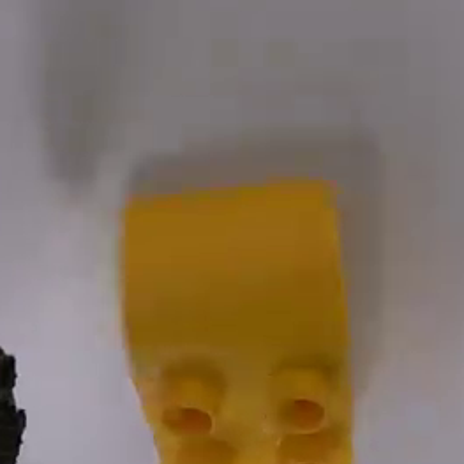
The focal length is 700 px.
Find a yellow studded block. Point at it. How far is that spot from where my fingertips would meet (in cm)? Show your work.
Where the fingertips would meet: at (245, 385), depth ~ 9.5 cm
Yellow studded block: at (232, 283), depth ~ 9.3 cm
Ahead = object depth - fingertip depth = 9.3 - 9.5 = -0.2 cm
Right of the fingertips ~ -0.2 cm
Down from the fingertips ~ -1.4 cm
Distance = sqrt(ahead**2 + right**2 + down**2) = sqrt((-0.2)**2 + (-0.2)**2 + (-1.4)**2) = 1.4 cm
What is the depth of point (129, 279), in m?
0.095
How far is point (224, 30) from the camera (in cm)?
9.4
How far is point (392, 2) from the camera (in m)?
0.092
